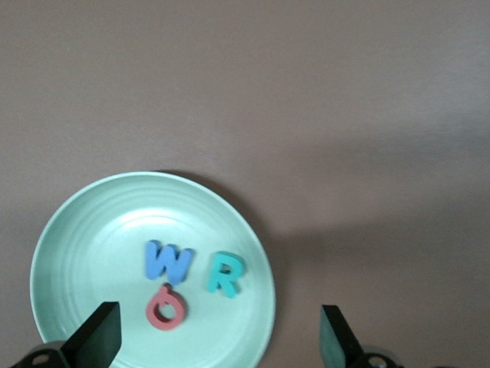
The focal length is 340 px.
Input: My fingers vs the red letter located at (166, 307): how far apart, left to right, in cm? Positive means right.
Output: -5.5
Input: Tell me the along-axis distance from the gripper's tips to the red letter located at (166, 307). [cm]
Output: 12.1
